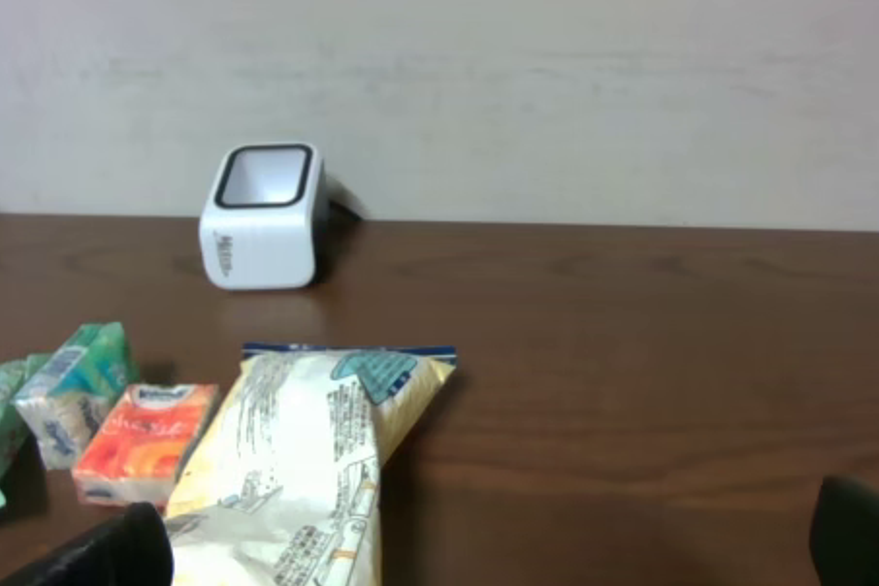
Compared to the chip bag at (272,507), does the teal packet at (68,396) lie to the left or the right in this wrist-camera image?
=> left
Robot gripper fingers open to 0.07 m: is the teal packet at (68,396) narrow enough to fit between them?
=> yes
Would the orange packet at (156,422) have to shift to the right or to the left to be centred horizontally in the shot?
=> right
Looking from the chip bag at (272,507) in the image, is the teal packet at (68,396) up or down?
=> up
